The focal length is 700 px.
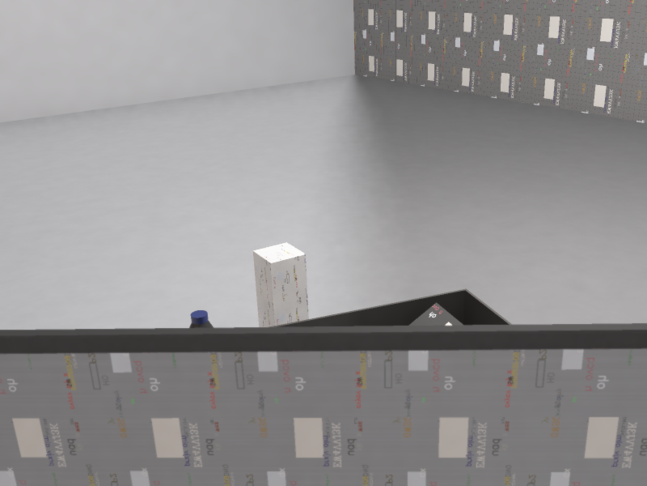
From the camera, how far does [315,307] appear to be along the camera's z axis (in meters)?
1.501

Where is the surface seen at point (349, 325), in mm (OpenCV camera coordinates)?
(45, 142, 1218)

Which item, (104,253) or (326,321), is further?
(104,253)

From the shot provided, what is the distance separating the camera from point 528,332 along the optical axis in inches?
12.48

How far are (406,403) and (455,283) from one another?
4.190 ft

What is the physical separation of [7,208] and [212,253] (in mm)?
844

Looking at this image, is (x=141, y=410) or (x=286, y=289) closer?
(x=141, y=410)

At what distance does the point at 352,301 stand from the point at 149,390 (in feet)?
3.912

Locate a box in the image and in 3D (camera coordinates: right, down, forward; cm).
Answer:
[281, 285], at (-7.6, 7.6, 125.5)

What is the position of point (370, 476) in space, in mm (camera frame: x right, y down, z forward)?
(23, 116, 349)

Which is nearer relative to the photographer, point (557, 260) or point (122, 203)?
point (557, 260)

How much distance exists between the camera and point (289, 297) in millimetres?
1273

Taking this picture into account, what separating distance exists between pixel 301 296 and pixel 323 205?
88.3 cm

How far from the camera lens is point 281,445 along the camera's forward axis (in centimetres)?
34.5

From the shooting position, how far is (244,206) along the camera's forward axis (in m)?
2.157

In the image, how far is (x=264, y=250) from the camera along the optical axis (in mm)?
1284

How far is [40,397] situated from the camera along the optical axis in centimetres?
34.2

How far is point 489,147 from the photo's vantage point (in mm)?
2736
